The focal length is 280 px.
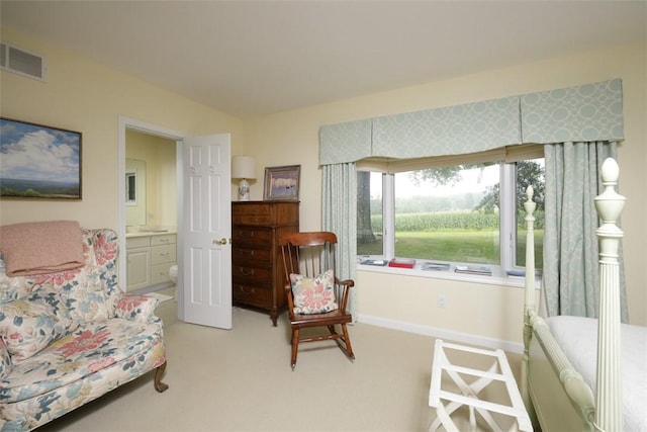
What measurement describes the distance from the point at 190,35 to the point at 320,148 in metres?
1.66

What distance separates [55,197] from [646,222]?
4574 mm

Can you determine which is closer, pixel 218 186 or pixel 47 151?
pixel 47 151

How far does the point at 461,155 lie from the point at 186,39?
2.68m

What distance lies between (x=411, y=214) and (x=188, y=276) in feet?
8.80

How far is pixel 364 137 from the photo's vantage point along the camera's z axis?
121 inches

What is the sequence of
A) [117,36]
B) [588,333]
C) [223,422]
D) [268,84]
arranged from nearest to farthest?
[588,333] → [223,422] → [117,36] → [268,84]

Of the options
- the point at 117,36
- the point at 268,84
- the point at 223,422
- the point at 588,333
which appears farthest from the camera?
the point at 268,84

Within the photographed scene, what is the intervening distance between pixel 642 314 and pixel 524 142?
1593 mm

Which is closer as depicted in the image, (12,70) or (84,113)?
(12,70)

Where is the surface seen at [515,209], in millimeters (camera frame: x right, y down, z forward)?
(1881, -60, 2762)

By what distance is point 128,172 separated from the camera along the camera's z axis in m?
4.67

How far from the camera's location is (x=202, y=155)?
312cm

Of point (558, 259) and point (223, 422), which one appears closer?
point (223, 422)

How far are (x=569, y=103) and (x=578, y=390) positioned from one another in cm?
229

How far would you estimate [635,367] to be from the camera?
1.05m

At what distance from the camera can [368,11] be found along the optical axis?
1831 mm

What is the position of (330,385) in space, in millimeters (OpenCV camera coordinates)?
(48, 1234, 2043)

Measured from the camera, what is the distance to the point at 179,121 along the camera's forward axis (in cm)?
319

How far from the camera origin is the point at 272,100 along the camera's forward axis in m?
3.31

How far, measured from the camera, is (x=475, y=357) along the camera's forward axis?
2.40 metres

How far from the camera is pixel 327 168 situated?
3309 millimetres

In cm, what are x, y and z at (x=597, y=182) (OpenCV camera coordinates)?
(214, -26, 220)
